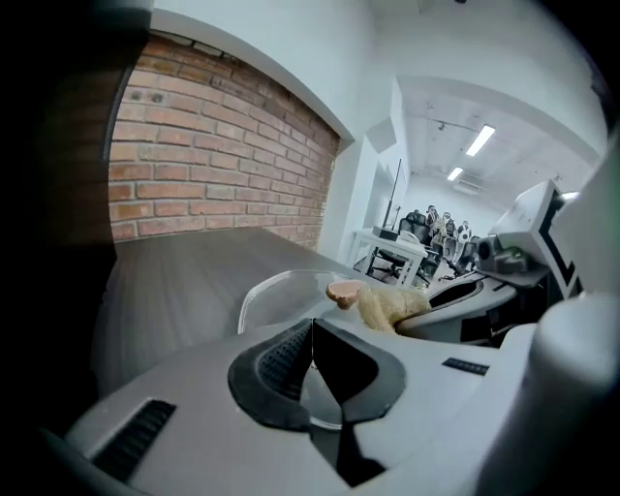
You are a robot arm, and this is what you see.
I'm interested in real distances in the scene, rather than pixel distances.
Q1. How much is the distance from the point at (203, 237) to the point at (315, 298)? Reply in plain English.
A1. The point at (203, 237) and the point at (315, 298) are 42.7 cm apart.

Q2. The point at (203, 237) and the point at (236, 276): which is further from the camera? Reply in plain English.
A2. Seen from the camera, of the point at (203, 237) and the point at (236, 276) the further one is the point at (203, 237).

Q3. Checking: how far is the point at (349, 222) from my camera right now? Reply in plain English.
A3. From where the picture was taken, the point at (349, 222) is about 110.4 cm away.

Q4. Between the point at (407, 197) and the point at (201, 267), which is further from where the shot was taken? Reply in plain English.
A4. Seen from the camera, of the point at (201, 267) and the point at (407, 197) the further one is the point at (407, 197).

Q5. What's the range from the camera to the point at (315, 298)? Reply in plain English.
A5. The z-distance from the camera to the point at (315, 298) is 27.6 cm.

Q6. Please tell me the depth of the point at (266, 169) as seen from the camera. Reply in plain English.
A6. Measured from the camera, the point at (266, 169) is 62.3 cm away.

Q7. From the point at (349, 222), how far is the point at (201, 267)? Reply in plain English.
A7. The straight-line distance between the point at (349, 222) and the point at (201, 267) is 100.9 cm.

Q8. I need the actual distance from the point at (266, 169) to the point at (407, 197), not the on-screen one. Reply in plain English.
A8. Measured point to point, the point at (266, 169) and the point at (407, 197) are 530.4 cm apart.

